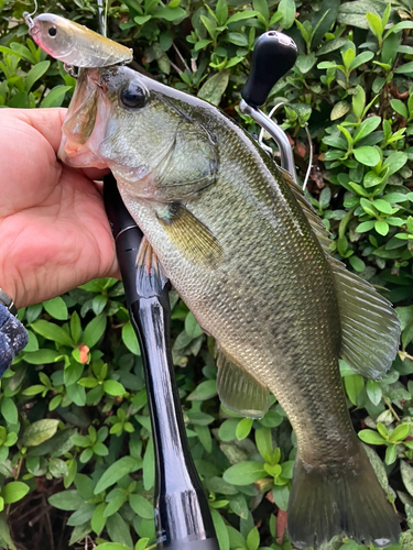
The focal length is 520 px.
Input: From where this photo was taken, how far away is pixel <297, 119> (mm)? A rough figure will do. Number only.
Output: 464
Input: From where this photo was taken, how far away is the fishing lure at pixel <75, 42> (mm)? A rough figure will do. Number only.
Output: 293
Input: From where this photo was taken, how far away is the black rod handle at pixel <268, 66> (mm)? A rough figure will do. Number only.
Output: 338
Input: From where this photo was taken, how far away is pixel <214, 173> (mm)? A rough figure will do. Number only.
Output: 358
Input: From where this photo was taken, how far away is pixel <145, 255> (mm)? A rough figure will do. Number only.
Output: 373
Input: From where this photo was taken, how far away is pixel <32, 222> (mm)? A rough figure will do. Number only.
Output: 384
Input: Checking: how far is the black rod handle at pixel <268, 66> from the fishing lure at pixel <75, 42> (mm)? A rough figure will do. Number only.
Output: 122
